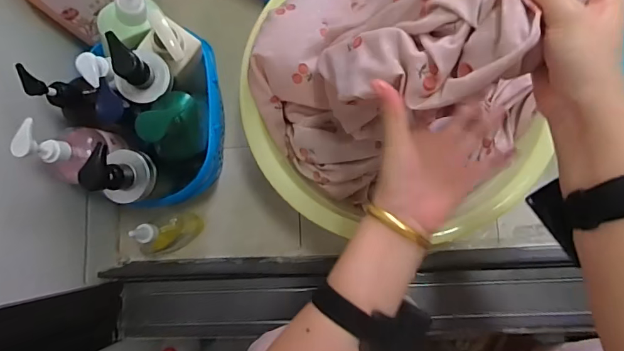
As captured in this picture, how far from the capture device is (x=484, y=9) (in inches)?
12.62

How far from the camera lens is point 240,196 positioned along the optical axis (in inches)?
28.31

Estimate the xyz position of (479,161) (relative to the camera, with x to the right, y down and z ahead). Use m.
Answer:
(0.219, -0.018, 0.558)

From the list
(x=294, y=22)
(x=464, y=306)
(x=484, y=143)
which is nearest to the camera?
(x=294, y=22)

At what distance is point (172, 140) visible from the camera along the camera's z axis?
20.23 inches

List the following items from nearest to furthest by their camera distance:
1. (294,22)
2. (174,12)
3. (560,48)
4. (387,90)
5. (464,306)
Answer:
(560,48) → (387,90) → (294,22) → (464,306) → (174,12)

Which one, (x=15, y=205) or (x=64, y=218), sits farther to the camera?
(x=64, y=218)

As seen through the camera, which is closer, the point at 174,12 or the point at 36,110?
the point at 36,110

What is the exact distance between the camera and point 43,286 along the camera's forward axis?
1.863ft

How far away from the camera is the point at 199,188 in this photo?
59.6cm

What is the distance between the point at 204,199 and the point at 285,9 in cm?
33.6

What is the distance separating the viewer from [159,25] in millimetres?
480

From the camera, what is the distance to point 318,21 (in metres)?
0.506

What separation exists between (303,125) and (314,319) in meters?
0.248

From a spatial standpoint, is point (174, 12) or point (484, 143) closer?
point (484, 143)

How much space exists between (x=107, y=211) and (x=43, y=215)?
0.369 ft

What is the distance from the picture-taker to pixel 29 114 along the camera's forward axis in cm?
52.7

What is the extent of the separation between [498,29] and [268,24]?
0.909 feet

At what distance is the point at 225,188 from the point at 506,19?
51.3 centimetres

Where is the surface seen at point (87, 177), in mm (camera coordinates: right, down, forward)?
(-234, 2, 453)

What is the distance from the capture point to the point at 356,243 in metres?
0.367

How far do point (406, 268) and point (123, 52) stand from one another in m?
0.372

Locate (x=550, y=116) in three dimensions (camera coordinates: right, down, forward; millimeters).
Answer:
(176, -43, 314)
